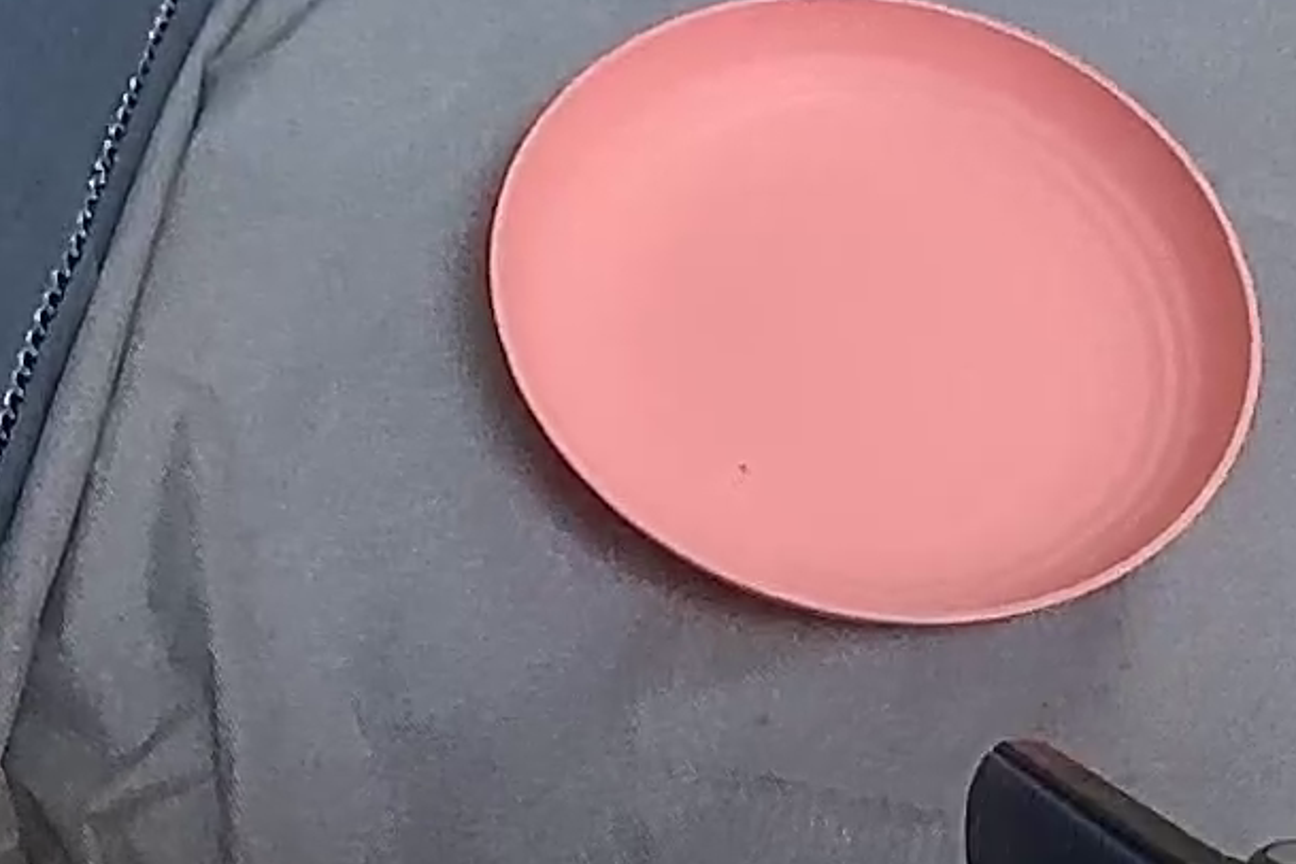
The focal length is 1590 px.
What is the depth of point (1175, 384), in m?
0.382
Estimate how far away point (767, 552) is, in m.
0.368
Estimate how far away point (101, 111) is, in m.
0.408
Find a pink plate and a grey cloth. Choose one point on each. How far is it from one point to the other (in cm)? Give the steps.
Pink plate: pixel (865, 296), depth: about 40.9 cm
Grey cloth: pixel (486, 843), depth: about 33.4 cm
Difference across the image: about 15.8 cm
Depth difference = 40.9 - 33.4 = 7.5 cm
Straight-line distance = sqrt(difference across the image^2 + depth difference^2) = sqrt(15.8^2 + 7.5^2) = 17.5 cm
